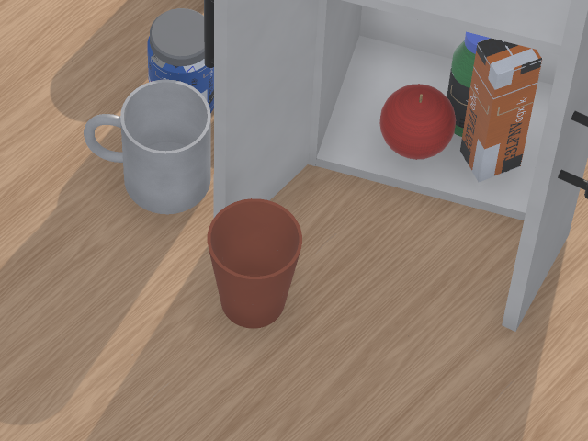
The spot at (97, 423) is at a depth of 2.1 m.
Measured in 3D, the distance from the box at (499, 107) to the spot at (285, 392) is 0.3 m.
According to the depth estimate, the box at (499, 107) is 2.1 m from the camera.
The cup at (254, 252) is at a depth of 2.1 m.
